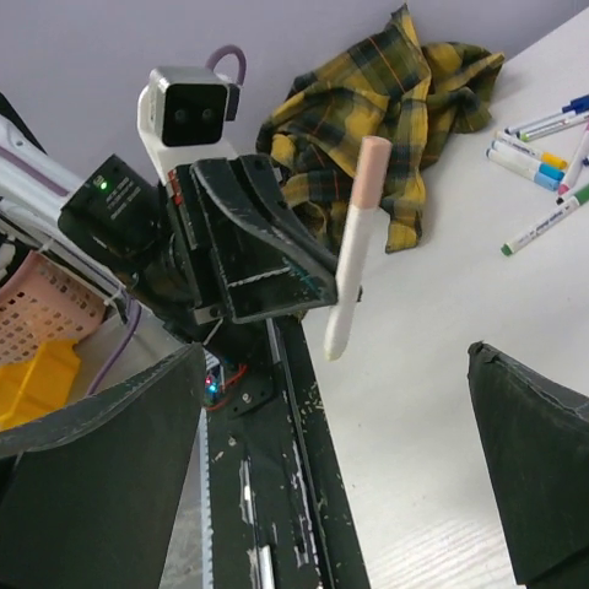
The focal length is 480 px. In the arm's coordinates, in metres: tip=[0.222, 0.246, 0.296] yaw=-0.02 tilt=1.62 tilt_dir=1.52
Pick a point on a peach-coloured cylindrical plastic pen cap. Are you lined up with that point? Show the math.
Peach-coloured cylindrical plastic pen cap: pixel (376, 147)
Where the gripper would land, going straight down: (536, 559)
Error right in the picture ~ 0.021 m (measured in the arm's xy plane; from this camera angle, the point appears left of the landing spot)
Error up in the picture ~ 0.092 m
Picture right, in the arm's axes = (cos(yaw), sin(yaw)) = (cos(-0.02), sin(-0.02)) = (1.000, -0.020)
Picture up, in the arm's axes = (-sin(yaw), cos(yaw)) = (0.020, 1.000)
Move = error right * picture right + error up * picture up = 0.021 * (1.000, -0.020) + 0.092 * (0.020, 1.000) = (0.023, 0.092) m
Goal = tip + move = (0.222, 0.246) + (0.023, 0.092) = (0.245, 0.338) m
Distance to move = sqrt(0.023**2 + 0.092**2) = 0.095 m
Lined up (within 0.02 m)? 0.095 >= 0.02, so no
